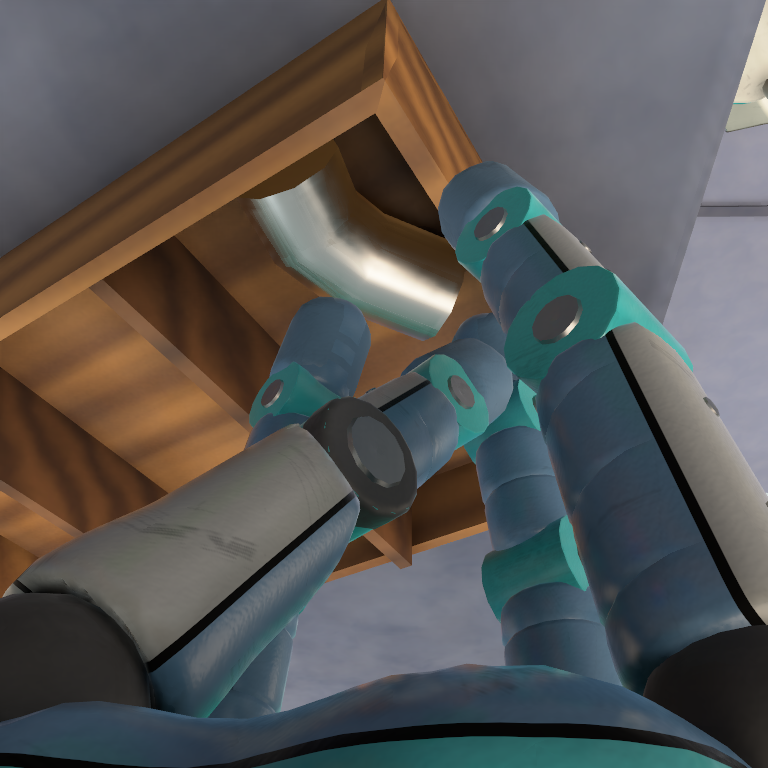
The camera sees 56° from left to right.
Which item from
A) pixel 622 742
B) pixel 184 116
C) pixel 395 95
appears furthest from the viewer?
pixel 184 116

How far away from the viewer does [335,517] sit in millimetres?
71

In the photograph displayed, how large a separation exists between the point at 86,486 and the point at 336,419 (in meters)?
0.28

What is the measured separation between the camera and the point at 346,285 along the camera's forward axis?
0.23 m

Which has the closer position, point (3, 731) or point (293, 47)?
point (3, 731)

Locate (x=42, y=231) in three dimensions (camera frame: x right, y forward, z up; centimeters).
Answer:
(-12.4, 26.5, 5.5)

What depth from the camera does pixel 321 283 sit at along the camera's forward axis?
0.23m

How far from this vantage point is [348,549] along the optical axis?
1.168 feet

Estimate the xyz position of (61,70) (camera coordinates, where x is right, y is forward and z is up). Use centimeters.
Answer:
(-10.1, 22.7, 9.8)

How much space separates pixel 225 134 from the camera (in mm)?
211

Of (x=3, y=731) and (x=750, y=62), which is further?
(x=750, y=62)

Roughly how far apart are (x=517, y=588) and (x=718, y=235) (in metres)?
1.25

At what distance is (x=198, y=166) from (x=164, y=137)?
47 millimetres

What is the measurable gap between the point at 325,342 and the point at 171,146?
14.3 centimetres

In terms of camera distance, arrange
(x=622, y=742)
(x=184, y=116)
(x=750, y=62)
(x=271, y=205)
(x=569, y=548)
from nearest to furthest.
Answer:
(x=622, y=742)
(x=569, y=548)
(x=271, y=205)
(x=184, y=116)
(x=750, y=62)

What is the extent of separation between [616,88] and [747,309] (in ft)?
4.02

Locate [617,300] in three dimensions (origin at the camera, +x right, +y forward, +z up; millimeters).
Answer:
(23, 72, 8)

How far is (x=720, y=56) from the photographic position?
0.22m

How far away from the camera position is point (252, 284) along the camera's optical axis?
0.911 feet

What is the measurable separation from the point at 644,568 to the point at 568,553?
0.173 feet

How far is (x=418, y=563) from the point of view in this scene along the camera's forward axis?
418 mm

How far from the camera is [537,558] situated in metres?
0.11

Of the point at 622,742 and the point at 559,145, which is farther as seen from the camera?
the point at 559,145
